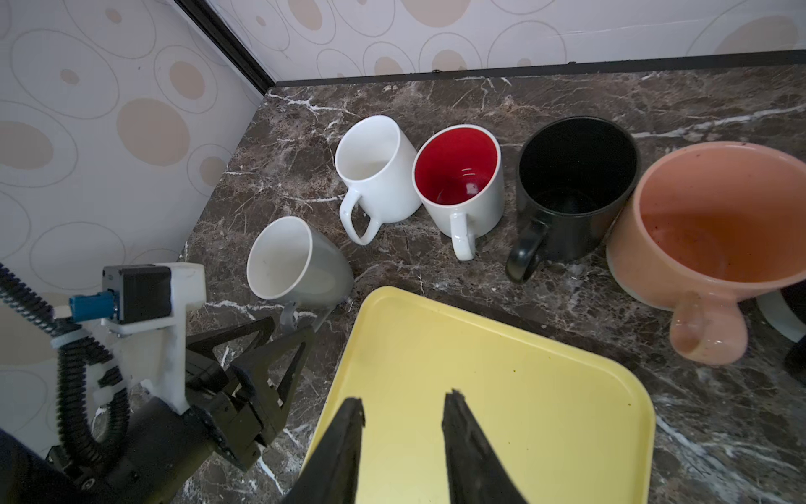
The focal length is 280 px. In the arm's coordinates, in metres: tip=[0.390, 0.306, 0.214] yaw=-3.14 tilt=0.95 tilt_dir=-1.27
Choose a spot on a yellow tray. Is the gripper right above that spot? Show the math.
Yellow tray: at (563, 412)
Spot straight below the gripper: (481, 394)
Error right in the picture ≈ 0.065 m
Error up in the picture ≈ -0.012 m
Picture right, in the arm's axes = (cos(yaw), sin(yaw)) = (cos(-3.14), sin(-3.14)) = (-1.000, -0.002)
Picture up, in the arm's axes = (-sin(yaw), cos(yaw)) = (0.002, -1.000)
Move = error right * picture right + error up * picture up = 0.065 * (-1.000, -0.002) + (-0.012) * (0.002, -1.000) = (-0.065, 0.012) m
Target = tip + move = (0.390, 0.306) + (-0.065, 0.012) = (0.325, 0.318) m
Length of the move = sqrt((-0.065)^2 + 0.012^2) = 0.066 m
Lined up (within 0.02 m)? 0.066 >= 0.02, so no
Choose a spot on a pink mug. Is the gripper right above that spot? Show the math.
Pink mug: at (706, 245)
Spot straight below the gripper: (481, 394)
Error right in the picture ≈ 0.195 m
Error up in the picture ≈ 0.105 m
Picture right, in the arm's axes = (cos(yaw), sin(yaw)) = (cos(-3.14), sin(-3.14)) = (-1.000, -0.002)
Picture up, in the arm's axes = (-sin(yaw), cos(yaw)) = (0.002, -1.000)
Move = error right * picture right + error up * picture up = 0.195 * (-1.000, -0.002) + 0.105 * (0.002, -1.000) = (-0.195, -0.105) m
Target = tip + move = (0.390, 0.306) + (-0.195, -0.105) = (0.195, 0.201) m
Length of the move = sqrt((-0.195)^2 + (-0.105)^2) = 0.221 m
Lined up (within 0.02 m)? 0.221 >= 0.02, so no
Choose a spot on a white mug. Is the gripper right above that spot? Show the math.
White mug: at (300, 280)
Spot straight below the gripper: (481, 394)
Error right in the picture ≈ -0.141 m
Error up in the picture ≈ 0.090 m
Picture right, in the arm's axes = (cos(yaw), sin(yaw)) = (cos(-3.14), sin(-3.14)) = (-1.000, -0.002)
Picture up, in the arm's axes = (-sin(yaw), cos(yaw)) = (0.002, -1.000)
Move = error right * picture right + error up * picture up = -0.141 * (-1.000, -0.002) + 0.090 * (0.002, -1.000) = (0.141, -0.090) m
Target = tip + move = (0.390, 0.306) + (0.141, -0.090) = (0.531, 0.216) m
Length of the move = sqrt(0.141^2 + (-0.090)^2) = 0.167 m
Lined up (within 0.02 m)? 0.167 >= 0.02, so no
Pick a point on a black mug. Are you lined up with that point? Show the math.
Black mug: at (577, 165)
Spot straight below the gripper: (481, 394)
Error right in the picture ≈ 0.111 m
Error up in the picture ≈ 0.175 m
Picture right, in the arm's axes = (cos(yaw), sin(yaw)) = (cos(-3.14), sin(-3.14)) = (-1.000, -0.002)
Picture up, in the arm's axes = (-sin(yaw), cos(yaw)) = (0.002, -1.000)
Move = error right * picture right + error up * picture up = 0.111 * (-1.000, -0.002) + 0.175 * (0.002, -1.000) = (-0.111, -0.175) m
Target = tip + move = (0.390, 0.306) + (-0.111, -0.175) = (0.279, 0.131) m
Length of the move = sqrt((-0.111)^2 + (-0.175)^2) = 0.207 m
Lined up (within 0.02 m)? 0.207 >= 0.02, so no
